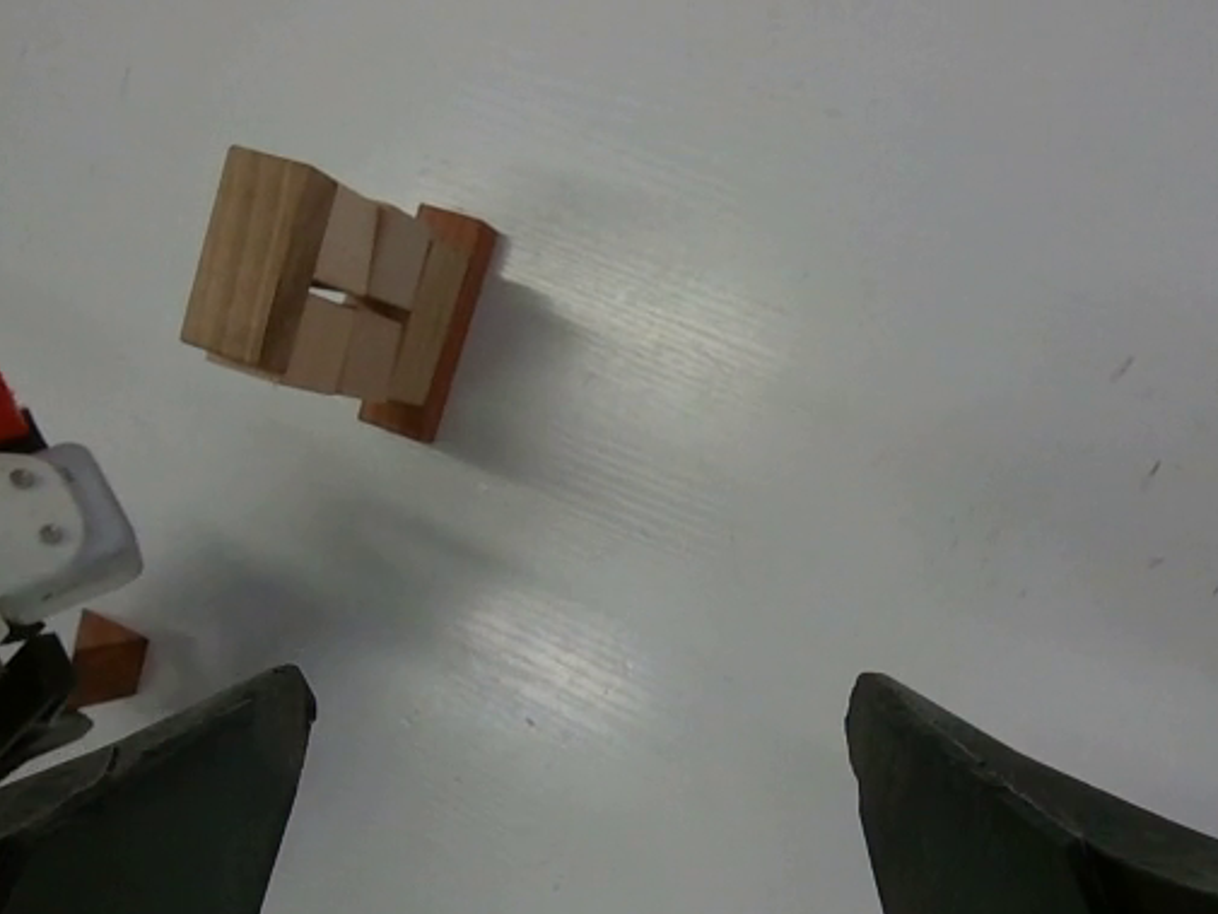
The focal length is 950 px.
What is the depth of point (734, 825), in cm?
36.2
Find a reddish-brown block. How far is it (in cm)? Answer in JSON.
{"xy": [109, 652], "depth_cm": 43.1}
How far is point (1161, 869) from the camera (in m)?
0.073
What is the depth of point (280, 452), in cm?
41.4
